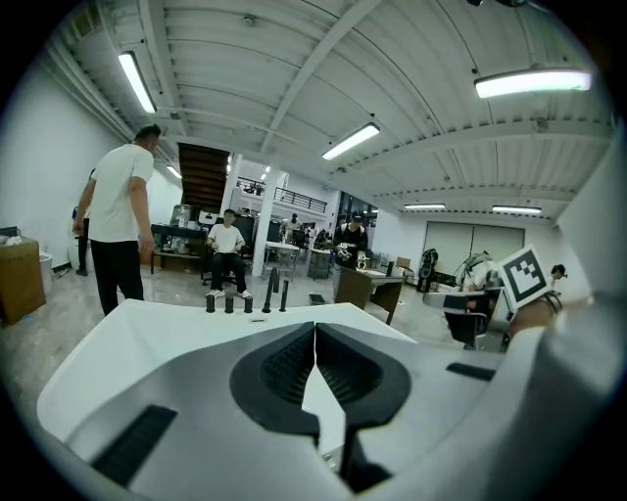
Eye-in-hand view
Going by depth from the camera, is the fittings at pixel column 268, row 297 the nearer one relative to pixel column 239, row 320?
no
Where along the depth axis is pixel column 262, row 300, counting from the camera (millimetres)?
2191mm
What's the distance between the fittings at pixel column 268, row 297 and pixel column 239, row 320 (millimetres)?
202mm
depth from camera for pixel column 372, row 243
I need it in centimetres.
620.7cm
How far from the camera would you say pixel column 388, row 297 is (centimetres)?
202.9cm
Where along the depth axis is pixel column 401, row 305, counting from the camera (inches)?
113.2in
